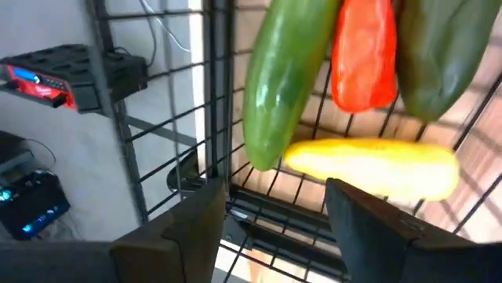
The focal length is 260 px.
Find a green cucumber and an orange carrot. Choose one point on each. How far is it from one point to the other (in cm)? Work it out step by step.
Green cucumber: at (278, 87), depth ~ 17.3 cm
Orange carrot: at (362, 55), depth ~ 14.5 cm
Offset across the image ~ 4.7 cm
Depth offset = 17.3 - 14.5 = 2.8 cm
Distance = sqrt(offset across the image**2 + depth offset**2) = sqrt(4.7**2 + 2.8**2) = 5.5 cm
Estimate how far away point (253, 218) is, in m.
0.284
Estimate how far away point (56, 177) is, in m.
2.386
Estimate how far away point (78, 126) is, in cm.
181.5
